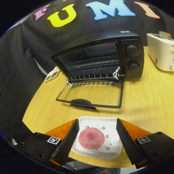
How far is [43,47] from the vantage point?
0.697m

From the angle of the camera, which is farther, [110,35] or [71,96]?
[71,96]

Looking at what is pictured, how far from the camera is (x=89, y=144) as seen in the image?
6.16 inches

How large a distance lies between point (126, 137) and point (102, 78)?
0.759 feet

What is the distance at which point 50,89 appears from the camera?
499 millimetres

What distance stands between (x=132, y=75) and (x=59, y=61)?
301 mm

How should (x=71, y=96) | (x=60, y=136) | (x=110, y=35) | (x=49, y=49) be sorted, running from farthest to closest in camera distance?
(x=49, y=49) > (x=71, y=96) > (x=110, y=35) > (x=60, y=136)

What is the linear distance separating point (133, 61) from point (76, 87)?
0.276 meters

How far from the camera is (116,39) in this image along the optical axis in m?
0.160

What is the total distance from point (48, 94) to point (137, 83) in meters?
0.498

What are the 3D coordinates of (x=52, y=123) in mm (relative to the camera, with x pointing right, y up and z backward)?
(-161, -184, -298)

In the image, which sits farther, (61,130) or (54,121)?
(54,121)

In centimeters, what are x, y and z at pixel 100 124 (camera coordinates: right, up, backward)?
(3.7, -13.0, -20.9)

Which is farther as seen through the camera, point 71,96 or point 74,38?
point 74,38

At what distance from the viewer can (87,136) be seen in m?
0.174

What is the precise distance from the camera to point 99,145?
0.487 ft

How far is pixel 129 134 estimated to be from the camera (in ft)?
0.243

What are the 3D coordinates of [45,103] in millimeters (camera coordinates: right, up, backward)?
(-251, -110, -421)

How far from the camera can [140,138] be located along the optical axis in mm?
53

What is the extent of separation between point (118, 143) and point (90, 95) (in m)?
0.220

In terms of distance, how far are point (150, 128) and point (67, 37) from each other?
2.907 ft

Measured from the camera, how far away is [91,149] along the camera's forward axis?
0.146 m

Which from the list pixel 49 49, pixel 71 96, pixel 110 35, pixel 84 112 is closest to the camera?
pixel 110 35
